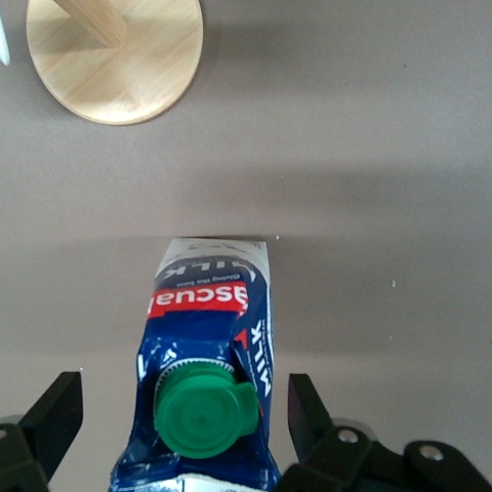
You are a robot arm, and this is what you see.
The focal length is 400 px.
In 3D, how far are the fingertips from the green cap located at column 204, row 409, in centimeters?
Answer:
3.6 cm
